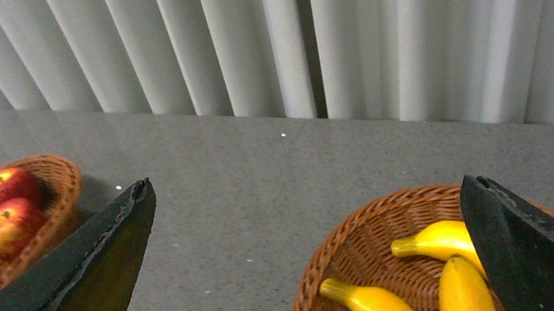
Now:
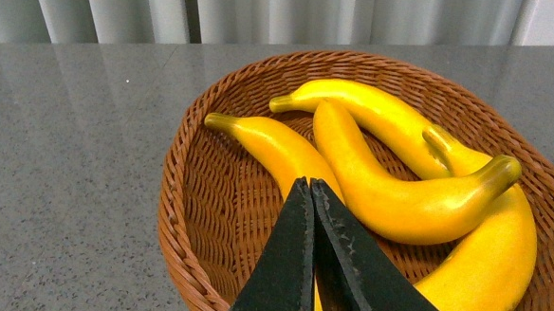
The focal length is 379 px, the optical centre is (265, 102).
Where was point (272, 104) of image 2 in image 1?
[395, 249]
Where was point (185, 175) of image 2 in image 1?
out of view
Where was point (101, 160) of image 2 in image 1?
[233, 284]
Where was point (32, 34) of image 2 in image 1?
[181, 105]
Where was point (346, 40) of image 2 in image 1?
[493, 118]
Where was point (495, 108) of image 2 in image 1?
out of view
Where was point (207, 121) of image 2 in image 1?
[322, 290]
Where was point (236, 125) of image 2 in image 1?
[352, 299]
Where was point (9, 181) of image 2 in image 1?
[163, 297]
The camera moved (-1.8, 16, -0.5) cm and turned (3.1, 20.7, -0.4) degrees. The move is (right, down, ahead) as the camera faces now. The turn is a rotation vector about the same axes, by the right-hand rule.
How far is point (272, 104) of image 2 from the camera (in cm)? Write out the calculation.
Match in image 1: (395, 249)
Lens distortion: small
Without the rotation = (395, 249) rotated by (-3.1, -20.7, 0.4) degrees = (253, 265)
Shift in y = 265 - 104 = 161 px
Pixels from centre = 265 - 102 = 163 px
Depth = (focal length * move down - pixels from centre * move ahead) / shift = (379 * 16 - 163 * (-0.5)) / 161 = (6064 - (-81.5)) / 161 = 6145.5 / 161 = 38.2 cm
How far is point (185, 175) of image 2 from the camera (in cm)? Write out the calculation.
Match in image 1: out of view, so can't triangulate
Depth by eye ~ 24.9 cm
